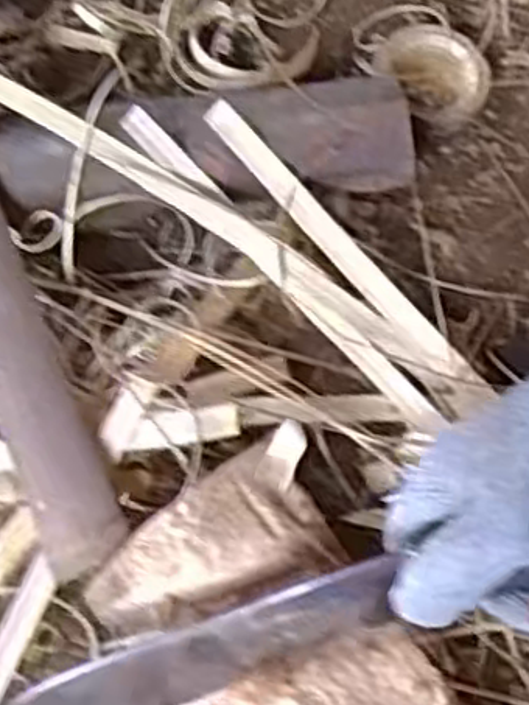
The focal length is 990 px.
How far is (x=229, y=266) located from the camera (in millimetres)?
564

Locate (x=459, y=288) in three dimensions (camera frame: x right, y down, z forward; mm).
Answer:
(112, -37, 565)

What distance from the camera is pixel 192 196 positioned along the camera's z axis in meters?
0.528

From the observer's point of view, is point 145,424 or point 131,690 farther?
point 145,424

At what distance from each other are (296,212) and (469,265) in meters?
0.111

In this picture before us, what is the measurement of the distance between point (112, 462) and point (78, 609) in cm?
7.1

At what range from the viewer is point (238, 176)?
0.537 m

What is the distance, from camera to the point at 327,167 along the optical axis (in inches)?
21.05

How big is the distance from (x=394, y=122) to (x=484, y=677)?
0.925 ft

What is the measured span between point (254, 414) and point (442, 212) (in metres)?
0.172

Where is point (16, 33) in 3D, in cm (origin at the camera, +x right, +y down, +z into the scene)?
(-16.3, -21.0, 64.2)

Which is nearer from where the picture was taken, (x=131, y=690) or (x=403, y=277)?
(x=131, y=690)

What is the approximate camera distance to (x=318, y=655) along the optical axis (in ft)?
1.525

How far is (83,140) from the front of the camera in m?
0.538

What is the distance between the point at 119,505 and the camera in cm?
51.1

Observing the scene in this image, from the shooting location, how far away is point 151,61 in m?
0.631

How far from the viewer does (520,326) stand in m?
0.556

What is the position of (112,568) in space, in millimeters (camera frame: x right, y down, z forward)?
(-69, 98, 485)

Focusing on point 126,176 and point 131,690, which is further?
point 126,176

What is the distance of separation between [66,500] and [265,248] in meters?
0.160

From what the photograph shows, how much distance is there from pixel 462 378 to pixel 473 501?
13.4cm
